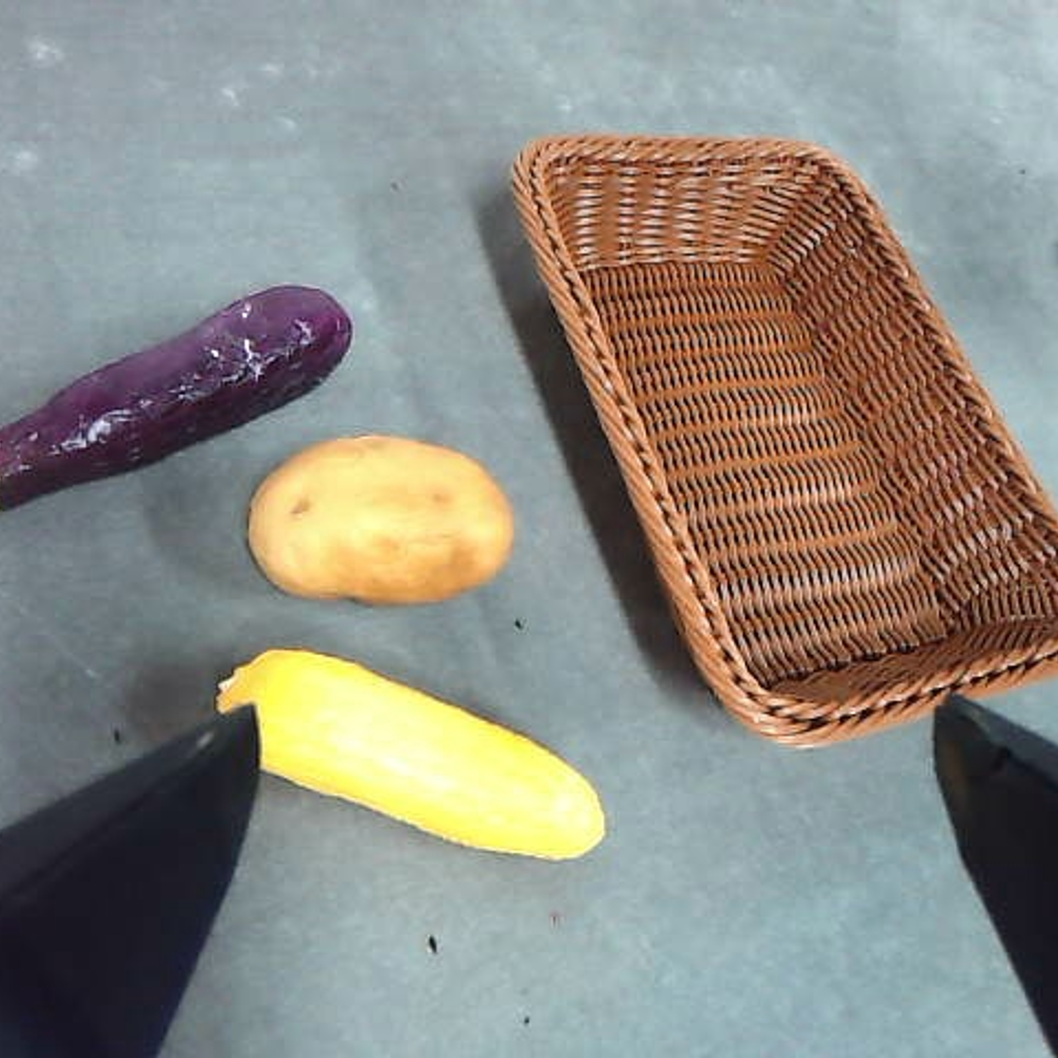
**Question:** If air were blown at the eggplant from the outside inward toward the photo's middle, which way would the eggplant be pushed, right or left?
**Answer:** Right

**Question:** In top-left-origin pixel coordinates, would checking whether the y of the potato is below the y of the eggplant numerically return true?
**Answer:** No

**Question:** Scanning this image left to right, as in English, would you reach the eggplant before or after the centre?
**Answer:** Before

